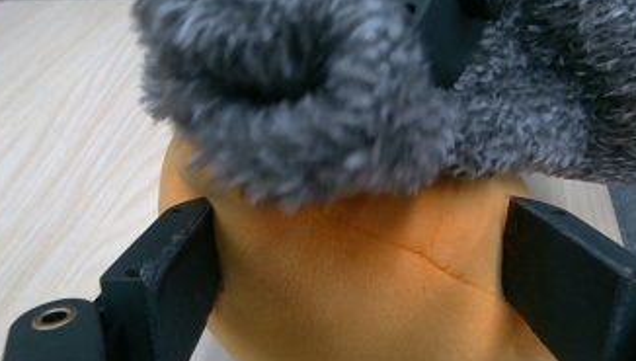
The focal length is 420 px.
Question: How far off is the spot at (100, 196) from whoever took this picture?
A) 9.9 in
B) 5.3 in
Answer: A

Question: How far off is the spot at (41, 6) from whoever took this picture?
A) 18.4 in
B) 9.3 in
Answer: A

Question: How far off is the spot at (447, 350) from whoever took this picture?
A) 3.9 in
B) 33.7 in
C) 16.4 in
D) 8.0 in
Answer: A

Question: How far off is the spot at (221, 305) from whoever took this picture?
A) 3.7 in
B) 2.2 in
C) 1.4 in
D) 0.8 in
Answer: A

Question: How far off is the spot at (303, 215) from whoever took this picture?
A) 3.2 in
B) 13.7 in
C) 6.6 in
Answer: A

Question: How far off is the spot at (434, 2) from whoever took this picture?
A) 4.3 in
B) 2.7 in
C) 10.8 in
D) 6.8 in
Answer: B

